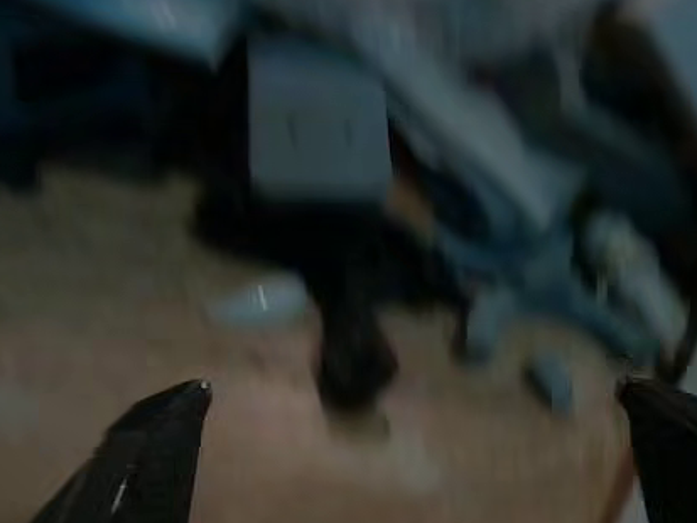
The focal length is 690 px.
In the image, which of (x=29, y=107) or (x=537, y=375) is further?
(x=29, y=107)

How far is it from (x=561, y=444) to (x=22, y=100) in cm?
23.7

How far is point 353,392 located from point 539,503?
0.062 meters

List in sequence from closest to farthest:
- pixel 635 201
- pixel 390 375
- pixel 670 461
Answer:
pixel 670 461 < pixel 390 375 < pixel 635 201

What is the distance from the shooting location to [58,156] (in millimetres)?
284

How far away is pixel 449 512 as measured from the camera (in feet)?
0.594

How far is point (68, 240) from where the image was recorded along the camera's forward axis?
0.248 meters

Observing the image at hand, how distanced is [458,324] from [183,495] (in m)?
0.156

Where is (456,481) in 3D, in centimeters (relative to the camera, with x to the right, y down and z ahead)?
(3.0, 6.2, 18.9)

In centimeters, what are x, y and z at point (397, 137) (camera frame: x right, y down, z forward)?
(1.8, -4.4, 25.2)

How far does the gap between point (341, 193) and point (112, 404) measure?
98 mm

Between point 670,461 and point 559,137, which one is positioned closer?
point 670,461

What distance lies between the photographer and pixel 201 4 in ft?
0.805

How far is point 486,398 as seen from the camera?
213 mm

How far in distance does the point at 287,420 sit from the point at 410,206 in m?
0.093

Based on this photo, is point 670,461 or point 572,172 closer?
point 670,461

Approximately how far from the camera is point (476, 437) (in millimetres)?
201

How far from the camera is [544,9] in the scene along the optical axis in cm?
23.4

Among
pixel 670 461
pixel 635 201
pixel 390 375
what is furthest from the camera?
pixel 635 201

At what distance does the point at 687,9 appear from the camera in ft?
0.732

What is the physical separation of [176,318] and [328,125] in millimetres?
83

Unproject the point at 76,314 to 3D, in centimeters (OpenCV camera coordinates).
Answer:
(-8.6, 1.7, 21.9)

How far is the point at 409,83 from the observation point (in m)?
0.243
